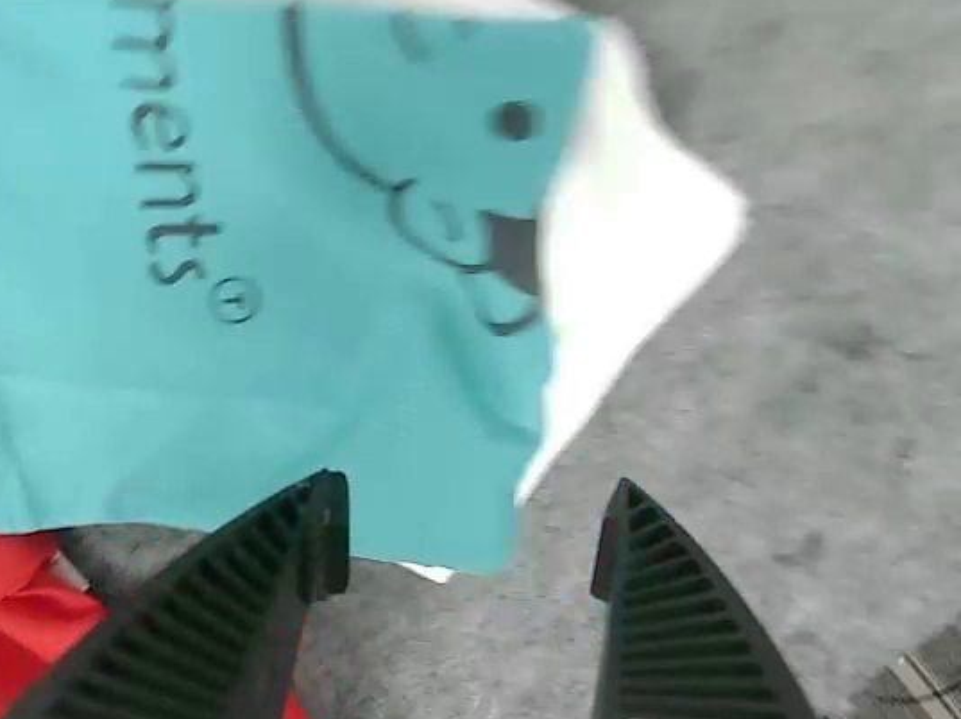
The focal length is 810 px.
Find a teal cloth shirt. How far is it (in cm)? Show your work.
Location: (206, 247)
Edge pixels: (167, 522), (206, 1)
Span in pixels = √((206 - 167)² + (522 - 1)²) = 522 px
Actual span ≈ 13.2 cm
Depth = focal length × actual span / span in pixels = 810 × 13.2 / 522 = 20.5 cm
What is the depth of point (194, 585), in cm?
10.2
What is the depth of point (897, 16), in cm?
23.6
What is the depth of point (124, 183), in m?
0.189
